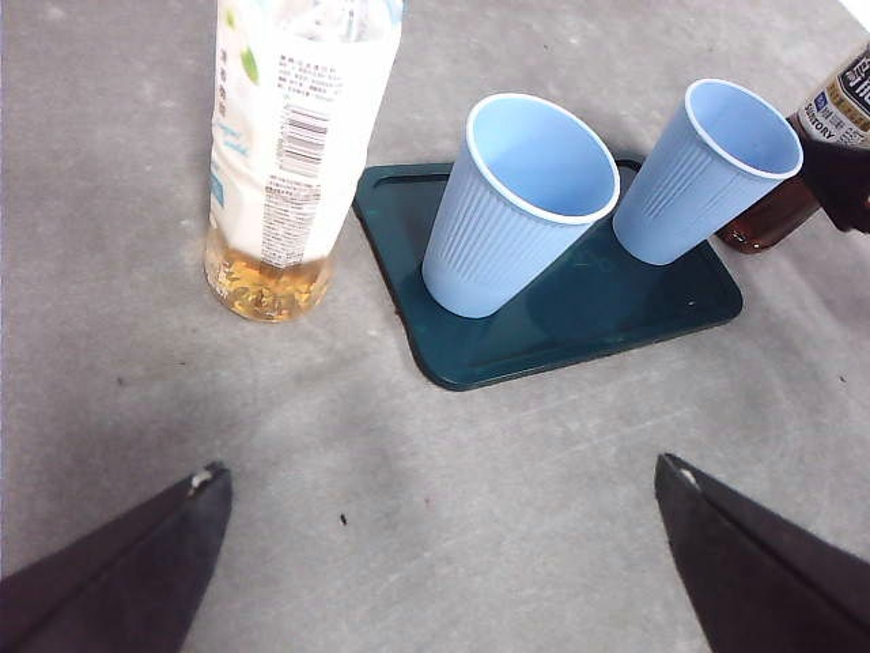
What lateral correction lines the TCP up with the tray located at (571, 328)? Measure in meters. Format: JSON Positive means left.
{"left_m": -0.080}
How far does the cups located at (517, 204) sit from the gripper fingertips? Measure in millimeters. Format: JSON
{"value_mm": 183}
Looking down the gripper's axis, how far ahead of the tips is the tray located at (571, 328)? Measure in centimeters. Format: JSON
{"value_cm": 26.7}
